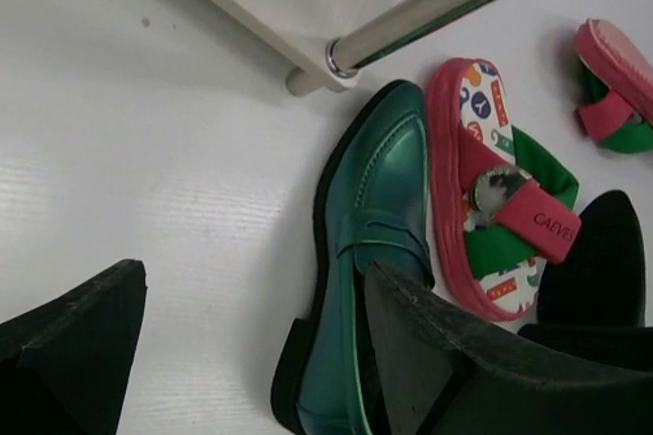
> Suppose the flip-flop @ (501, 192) slid a tiny bit right within the picture. Would its on-screen distance from the glossy dark green loafer grow?
Yes.
> Moving a pointer rightward across the image, is the glossy dark green loafer reached after the flip-flop?
No.
